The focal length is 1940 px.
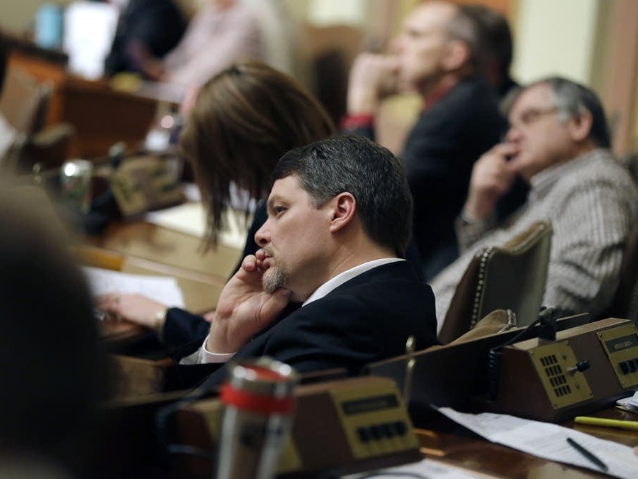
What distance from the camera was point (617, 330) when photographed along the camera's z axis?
359cm

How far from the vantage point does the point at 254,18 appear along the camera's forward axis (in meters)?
12.3

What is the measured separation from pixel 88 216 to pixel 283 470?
403cm

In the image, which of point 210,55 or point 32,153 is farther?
point 210,55

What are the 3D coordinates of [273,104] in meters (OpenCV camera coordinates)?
(-0.11, -0.33, 4.72)

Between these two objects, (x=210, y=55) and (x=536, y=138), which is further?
(x=210, y=55)

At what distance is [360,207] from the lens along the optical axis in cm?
340

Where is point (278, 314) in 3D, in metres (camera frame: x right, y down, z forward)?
(-0.08, 0.14, 3.67)

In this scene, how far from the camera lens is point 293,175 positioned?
352 centimetres

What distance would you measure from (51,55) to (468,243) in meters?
5.17

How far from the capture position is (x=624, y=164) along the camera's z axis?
661 cm

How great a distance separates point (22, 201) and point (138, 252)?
4.17 meters

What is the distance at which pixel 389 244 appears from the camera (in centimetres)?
346

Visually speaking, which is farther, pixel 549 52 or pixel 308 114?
pixel 549 52

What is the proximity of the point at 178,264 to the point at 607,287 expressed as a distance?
1.26 meters

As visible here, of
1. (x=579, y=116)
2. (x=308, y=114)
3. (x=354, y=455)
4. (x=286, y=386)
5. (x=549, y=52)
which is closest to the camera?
(x=286, y=386)

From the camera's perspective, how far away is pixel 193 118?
190 inches

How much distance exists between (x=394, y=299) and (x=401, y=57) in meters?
4.57

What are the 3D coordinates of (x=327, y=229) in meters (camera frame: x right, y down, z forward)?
(0.01, -0.02, 3.39)

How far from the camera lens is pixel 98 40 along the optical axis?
13.9 meters

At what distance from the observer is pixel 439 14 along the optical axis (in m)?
7.50

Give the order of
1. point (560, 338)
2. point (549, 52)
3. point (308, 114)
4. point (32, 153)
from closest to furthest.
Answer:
point (560, 338)
point (308, 114)
point (32, 153)
point (549, 52)

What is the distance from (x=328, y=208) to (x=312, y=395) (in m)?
1.00
